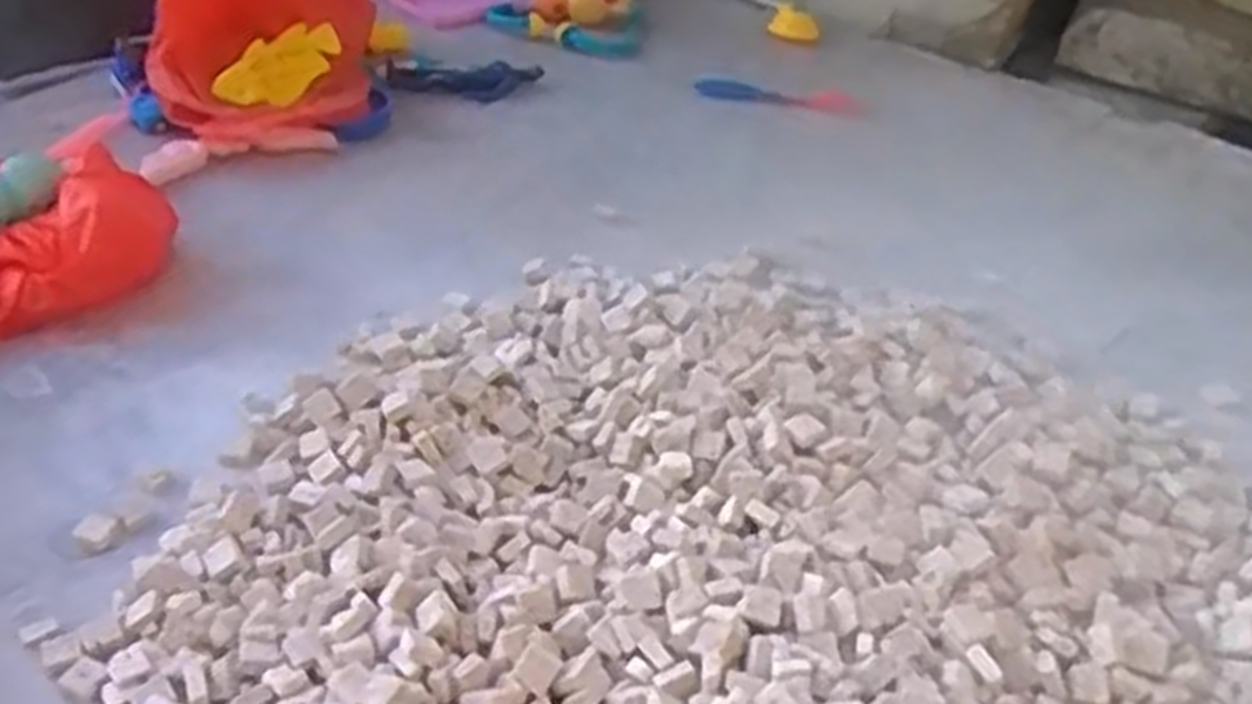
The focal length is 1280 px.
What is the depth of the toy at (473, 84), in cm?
104.3
